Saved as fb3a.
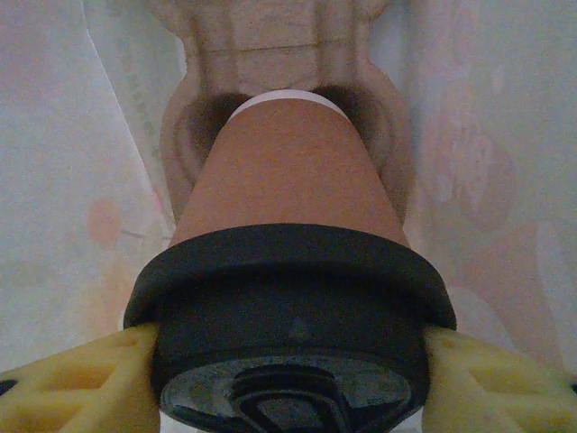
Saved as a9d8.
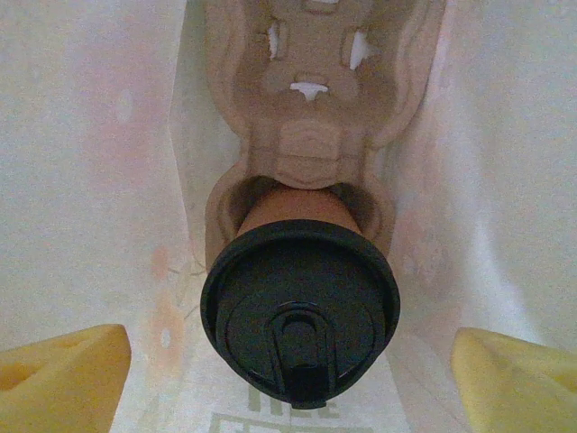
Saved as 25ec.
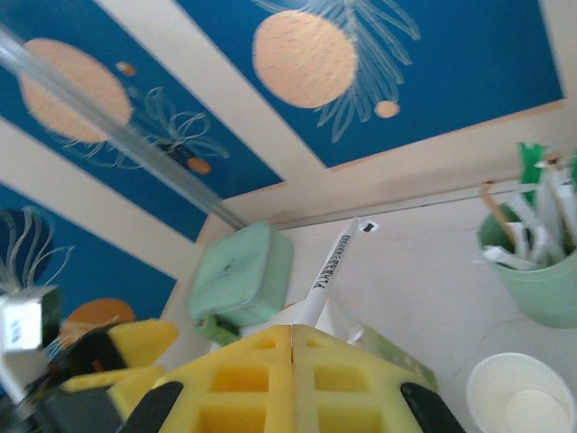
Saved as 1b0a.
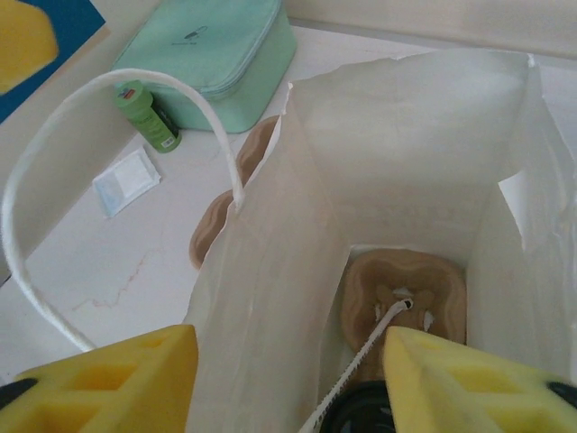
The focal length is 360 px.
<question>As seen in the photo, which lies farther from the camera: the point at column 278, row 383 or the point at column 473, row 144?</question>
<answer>the point at column 278, row 383</answer>
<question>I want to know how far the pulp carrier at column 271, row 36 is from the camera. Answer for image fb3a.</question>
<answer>13.7 cm</answer>
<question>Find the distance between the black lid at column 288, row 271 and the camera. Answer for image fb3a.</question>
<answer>6.9 cm</answer>
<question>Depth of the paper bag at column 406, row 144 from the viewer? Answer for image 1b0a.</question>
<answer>20.1 cm</answer>
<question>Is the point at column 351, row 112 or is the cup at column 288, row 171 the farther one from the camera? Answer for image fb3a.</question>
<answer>the point at column 351, row 112</answer>
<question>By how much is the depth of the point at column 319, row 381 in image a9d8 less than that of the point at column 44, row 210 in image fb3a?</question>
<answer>6.6 cm</answer>
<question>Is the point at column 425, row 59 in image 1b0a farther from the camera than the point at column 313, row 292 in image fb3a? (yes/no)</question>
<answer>yes</answer>
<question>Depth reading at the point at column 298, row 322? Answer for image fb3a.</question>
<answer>6.5 cm</answer>
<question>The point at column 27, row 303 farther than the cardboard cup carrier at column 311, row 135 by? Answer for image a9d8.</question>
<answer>8.9 cm</answer>
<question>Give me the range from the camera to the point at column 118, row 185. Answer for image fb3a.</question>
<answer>20.3 cm</answer>
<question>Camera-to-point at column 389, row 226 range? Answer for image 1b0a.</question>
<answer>30.3 cm</answer>
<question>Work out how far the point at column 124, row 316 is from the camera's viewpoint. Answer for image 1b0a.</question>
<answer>44.8 cm</answer>
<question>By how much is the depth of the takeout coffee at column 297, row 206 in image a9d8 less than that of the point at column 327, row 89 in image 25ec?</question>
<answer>42.6 cm</answer>
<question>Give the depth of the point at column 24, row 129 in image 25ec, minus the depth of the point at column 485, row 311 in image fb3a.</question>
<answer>48.6 cm</answer>
